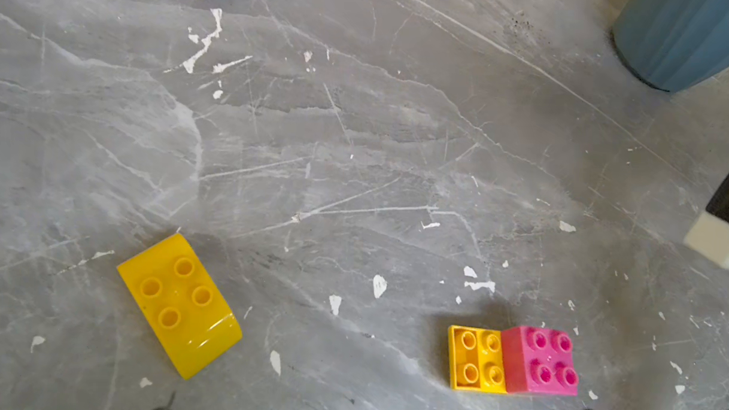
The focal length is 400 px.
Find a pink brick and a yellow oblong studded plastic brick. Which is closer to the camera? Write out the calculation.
Pink brick: at (537, 349), depth ≈ 21.3 cm
Yellow oblong studded plastic brick: at (166, 277), depth ≈ 19.3 cm
Depths: 19.3 < 21.3
Answer: yellow oblong studded plastic brick
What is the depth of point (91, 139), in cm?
22.6
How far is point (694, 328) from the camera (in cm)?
31.5
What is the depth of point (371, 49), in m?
0.33
